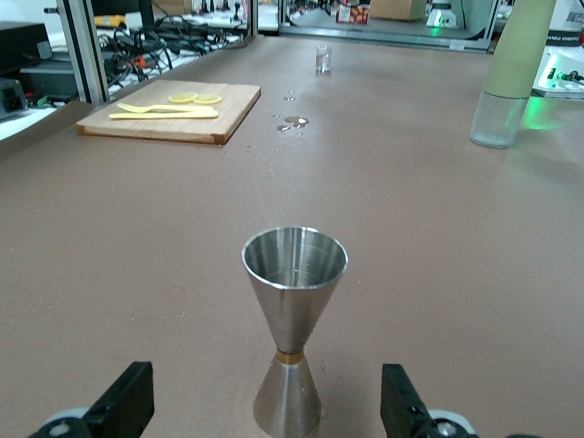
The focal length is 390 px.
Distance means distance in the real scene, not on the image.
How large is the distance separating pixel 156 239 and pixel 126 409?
0.269 meters

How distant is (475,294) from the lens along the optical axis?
0.332 metres

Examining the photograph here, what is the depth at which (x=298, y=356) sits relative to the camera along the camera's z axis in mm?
207

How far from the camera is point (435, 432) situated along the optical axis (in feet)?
0.335

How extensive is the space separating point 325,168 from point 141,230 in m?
0.262

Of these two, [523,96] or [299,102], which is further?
[299,102]

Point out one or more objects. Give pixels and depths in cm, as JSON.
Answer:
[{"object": "measuring cup", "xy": [294, 329], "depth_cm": 18.0}]

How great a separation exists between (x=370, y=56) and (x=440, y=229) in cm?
117.6

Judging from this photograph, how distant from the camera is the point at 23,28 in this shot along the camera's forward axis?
760 mm

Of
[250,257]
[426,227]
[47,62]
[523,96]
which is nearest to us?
[250,257]

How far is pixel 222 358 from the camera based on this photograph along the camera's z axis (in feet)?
0.870

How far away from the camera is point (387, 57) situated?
143.8cm

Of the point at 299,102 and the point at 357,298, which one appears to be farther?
the point at 299,102

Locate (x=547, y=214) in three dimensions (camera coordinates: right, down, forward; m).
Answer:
(0.305, -0.005, 0.458)

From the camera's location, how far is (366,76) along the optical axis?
3.629 feet

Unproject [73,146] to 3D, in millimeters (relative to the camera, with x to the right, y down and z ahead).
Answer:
(-324, -107, 572)

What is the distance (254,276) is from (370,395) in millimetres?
138

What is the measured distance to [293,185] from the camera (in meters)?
0.494
